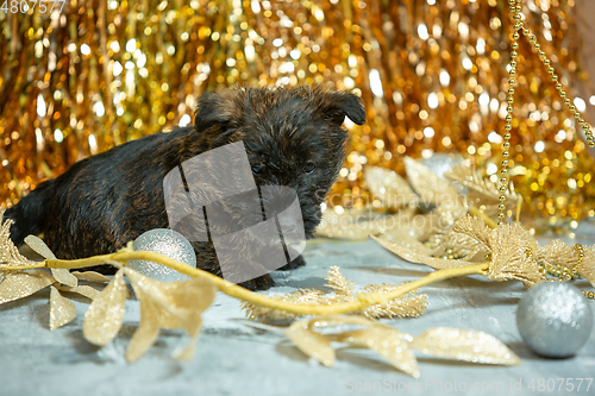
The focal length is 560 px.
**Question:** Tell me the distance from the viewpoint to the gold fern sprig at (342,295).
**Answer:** approx. 45.9cm

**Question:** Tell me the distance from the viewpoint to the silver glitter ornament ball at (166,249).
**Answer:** approx. 47.6cm

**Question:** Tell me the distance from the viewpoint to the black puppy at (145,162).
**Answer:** approx. 59.1cm

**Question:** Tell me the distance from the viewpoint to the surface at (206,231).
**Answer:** approx. 54.9cm

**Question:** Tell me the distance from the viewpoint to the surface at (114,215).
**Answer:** approx. 57.2cm

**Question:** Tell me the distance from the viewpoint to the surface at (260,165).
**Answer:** approx. 52.0cm

